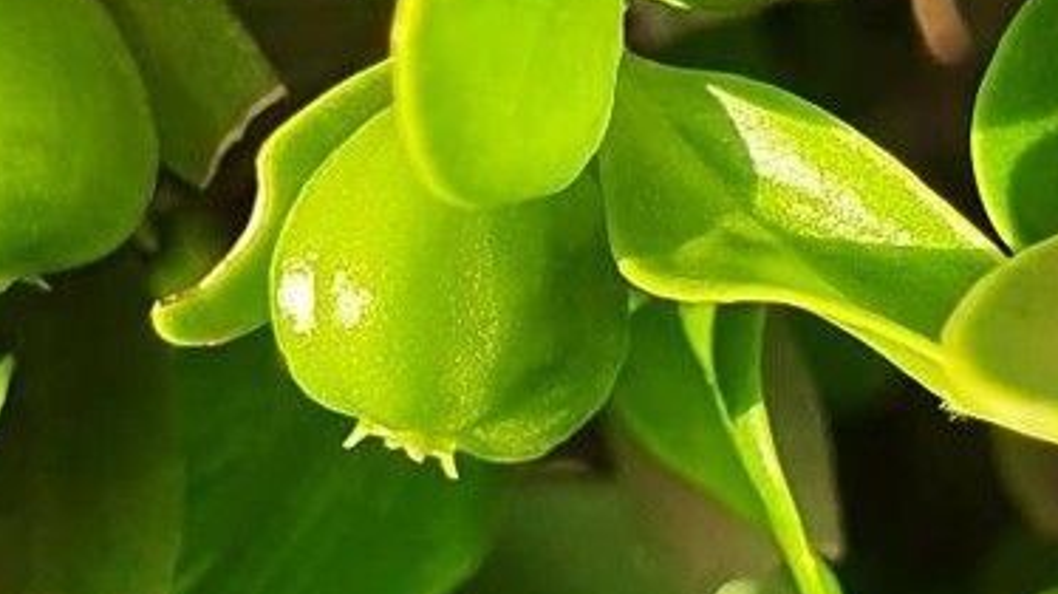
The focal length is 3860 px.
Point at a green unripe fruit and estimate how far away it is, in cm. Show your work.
Pixel: (445, 306)
Edges: (281, 239), (615, 377)
Size in the image = √((615 − 281)² + (377 − 239)²) = 361 px
Real size ≈ 1.1 cm
Distance from the camera = focal length × real size ÷ size in the image = 3860 × 1.1 ÷ 361 = 11.8 cm
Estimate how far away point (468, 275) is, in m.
0.115
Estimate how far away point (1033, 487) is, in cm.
15.1
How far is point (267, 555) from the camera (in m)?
0.136
